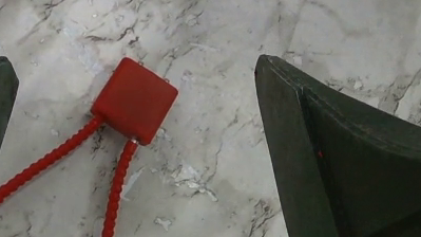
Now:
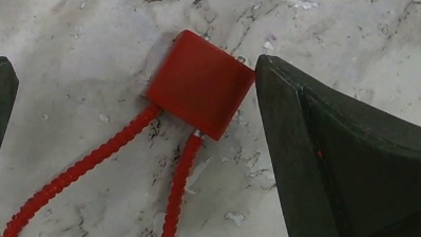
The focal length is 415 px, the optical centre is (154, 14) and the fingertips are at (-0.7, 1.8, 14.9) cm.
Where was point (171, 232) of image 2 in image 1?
[108, 236]
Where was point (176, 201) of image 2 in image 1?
[114, 207]
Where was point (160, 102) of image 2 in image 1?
[106, 112]
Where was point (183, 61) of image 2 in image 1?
[123, 79]
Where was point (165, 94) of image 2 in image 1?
[109, 106]
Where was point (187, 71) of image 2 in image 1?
[127, 88]
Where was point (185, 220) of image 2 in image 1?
[120, 225]
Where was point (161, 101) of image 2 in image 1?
[107, 111]
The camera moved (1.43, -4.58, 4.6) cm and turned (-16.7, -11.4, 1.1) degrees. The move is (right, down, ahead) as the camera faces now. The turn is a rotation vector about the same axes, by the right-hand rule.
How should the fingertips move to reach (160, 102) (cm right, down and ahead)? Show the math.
In image 1: (106, 112)
Lens distortion: small
Without the rotation = (106, 112) rotated by (16.7, 11.4, -1.1) degrees = (190, -11)
Disparity in y = -11 - 102 = -113 px
Pixels from centre = -11 - 14 = -25 px
Depth = (focal length × move down - pixels from centre × move ahead) / disparity = (415 × (-4.58) - (-25) × 4.6) / (-113) = (-1900.7 - (-115)) / (-113) = -1785.7 / (-113) = 15.8 cm
Right of the camera = (x - centre x) × depth / focal length = (160 - 154) × 15.8 / 415 = 0.2 cm
Down from the camera = (y - centre y) × depth / focal length = (102 - 14) × 15.8 / 415 = 3.4 cm
Offset = (right, down, depth) - fingertips = (0.2, 3.4, 15.8) - (-0.7, 1.8, 14.9) = (0.9, 1.6, 0.9) cm
Between the fingers? maybe
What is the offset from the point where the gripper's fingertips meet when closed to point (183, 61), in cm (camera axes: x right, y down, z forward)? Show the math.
In image 1: (123, 79)
Lens distortion: small
Without the rotation = (123, 79) rotated by (16.7, 11.4, -1.1) degrees = (207, -43)
Disparity in y = -43 - 61 = -104 px
Pixels from centre = -43 - 14 = -57 px
Depth = (focal length × move down - pixels from centre × move ahead) / disparity = (415 × (-4.58) - (-57) × 4.6) / (-104) = (-1900.7 - (-262.2)) / (-104) = -1638.5 / (-104) = 15.8 cm
Right of the camera = (x - centre x) × depth / focal length = (183 - 154) × 15.8 / 415 = 1.1 cm
Down from the camera = (y - centre y) × depth / focal length = (61 - 14) × 15.8 / 415 = 1.8 cm
Offset = (right, down, depth) - fingertips = (1.1, 1.8, 15.8) - (-0.7, 1.8, 14.9) = (1.8, 0.0, 0.9) cm
Between the fingers? maybe
